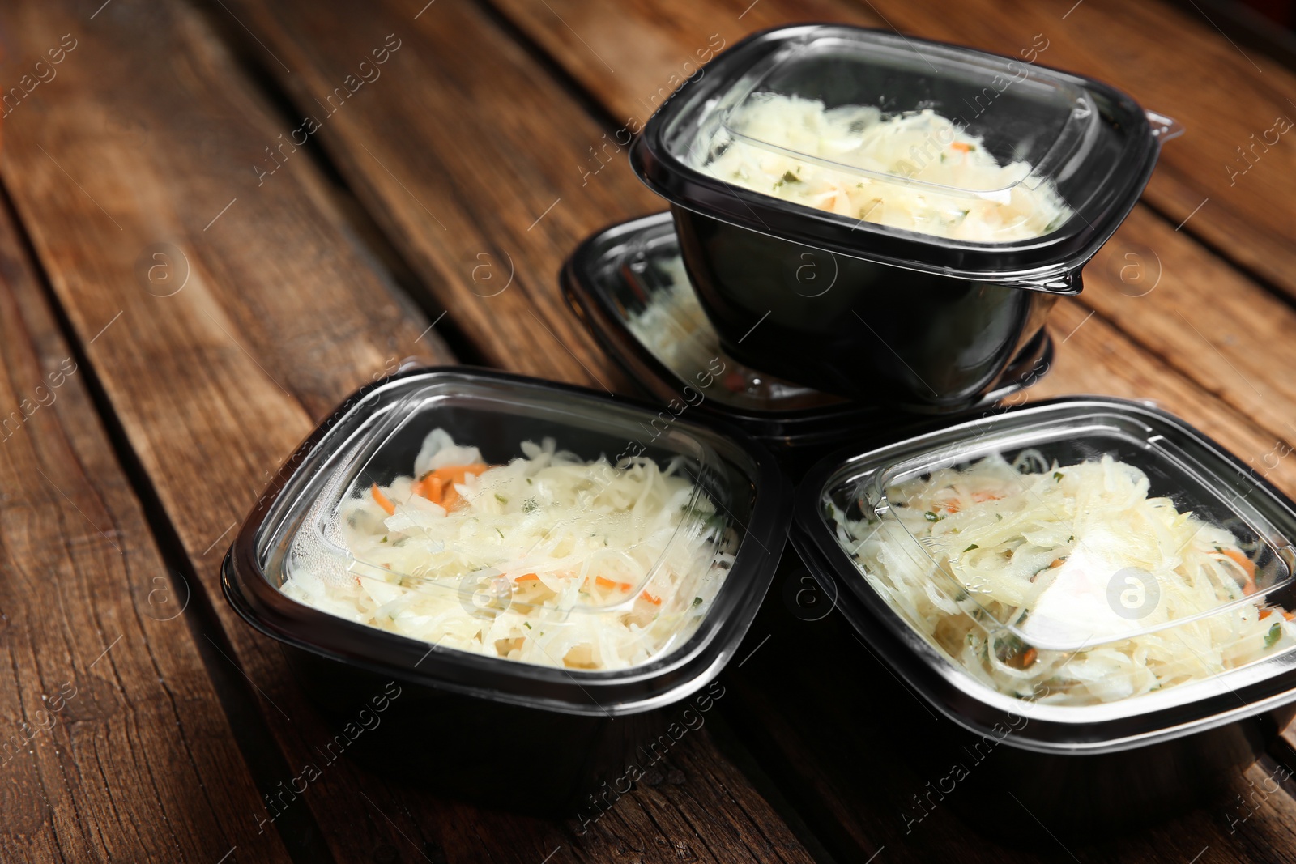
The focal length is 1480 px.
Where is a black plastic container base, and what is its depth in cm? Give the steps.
Position in the image: (475, 691)
Edge pixels: (226, 597), (762, 593)
Apparent span = √((762 - 226)² + (597 - 593)²) = 536 px
Real span ≈ 12.5 cm
Distance = focal length × real span / apparent span = 1480 × 12.5 / 536 = 34.5 cm
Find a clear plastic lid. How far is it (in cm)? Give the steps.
Position in the image: (906, 153)
Edge pixels: (645, 125), (1147, 176)
Apparent span = √((1147 - 645)² + (176 - 125)²) = 505 px
Real span ≈ 13.6 cm
Distance = focal length × real span / apparent span = 1480 × 13.6 / 505 = 39.9 cm
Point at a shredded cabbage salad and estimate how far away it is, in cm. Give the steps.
Position in the image: (528, 557)
Edge pixels: (295, 557), (730, 557)
Apparent span = 730 - 295 = 435 px
Real span ≈ 10.5 cm
Distance = focal length × real span / apparent span = 1480 × 10.5 / 435 = 35.7 cm
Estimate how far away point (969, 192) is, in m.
0.375
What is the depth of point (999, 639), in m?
0.335
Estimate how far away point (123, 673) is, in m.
0.398
